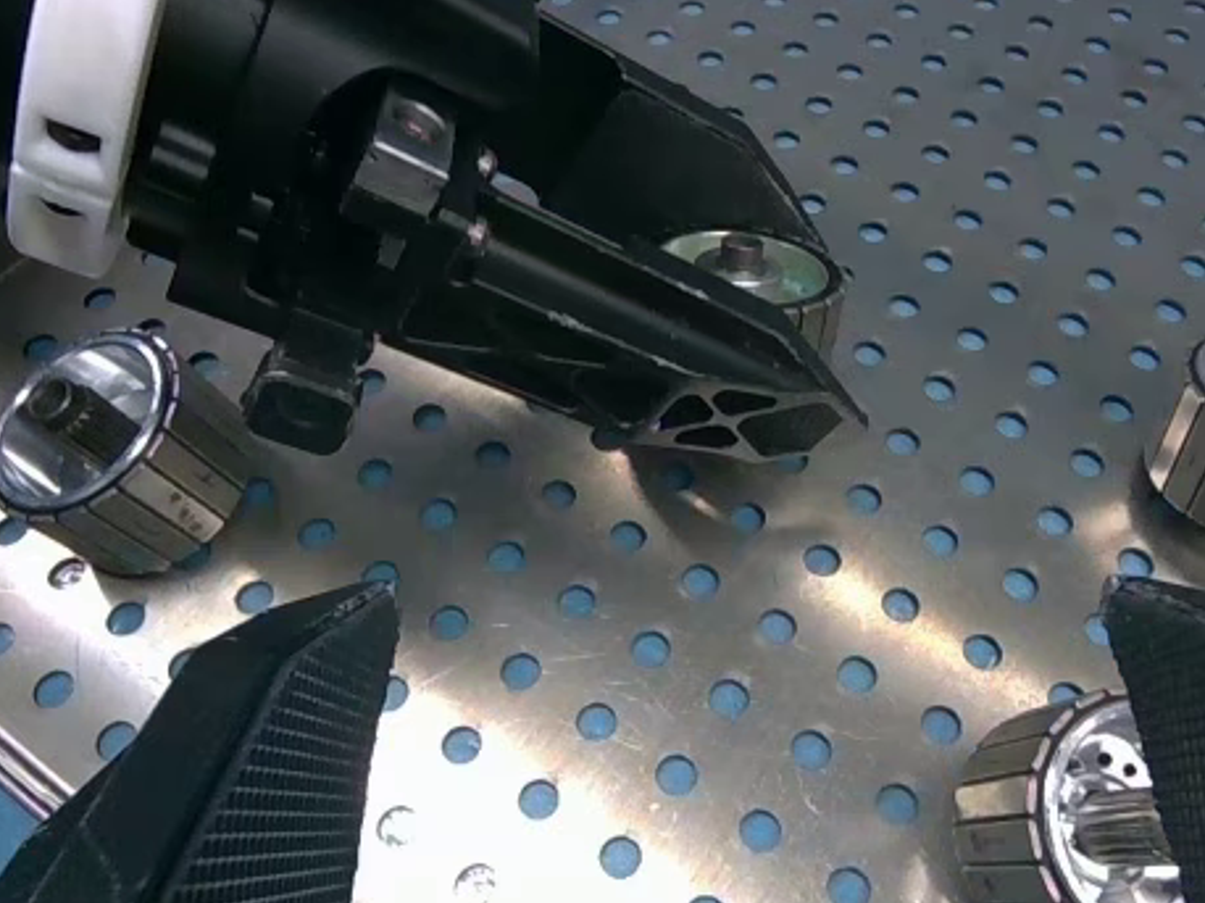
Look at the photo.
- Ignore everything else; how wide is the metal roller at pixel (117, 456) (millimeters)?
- 40mm.
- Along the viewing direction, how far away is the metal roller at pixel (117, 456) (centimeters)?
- 17.3cm.
